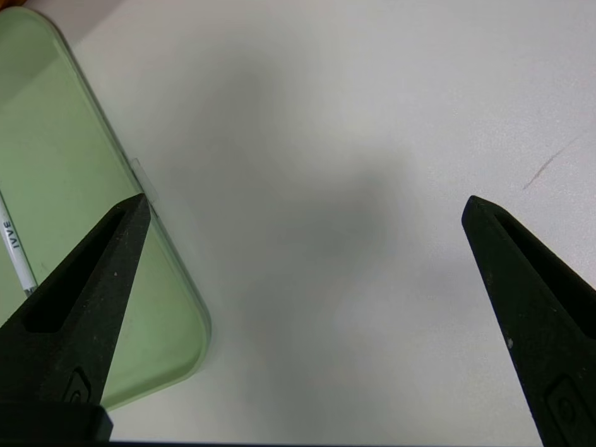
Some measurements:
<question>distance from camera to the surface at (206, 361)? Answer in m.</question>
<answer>Roughly 0.264 meters.</answer>
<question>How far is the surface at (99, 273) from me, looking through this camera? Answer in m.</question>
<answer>Roughly 0.080 meters.</answer>
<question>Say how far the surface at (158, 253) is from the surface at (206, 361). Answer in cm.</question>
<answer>Roughly 7.7 centimeters.</answer>
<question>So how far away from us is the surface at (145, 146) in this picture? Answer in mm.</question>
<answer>Roughly 255 millimeters.</answer>
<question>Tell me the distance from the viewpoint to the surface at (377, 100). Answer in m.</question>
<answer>Roughly 0.218 meters.</answer>
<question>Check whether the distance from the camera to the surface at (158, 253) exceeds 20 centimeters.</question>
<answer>Yes.</answer>
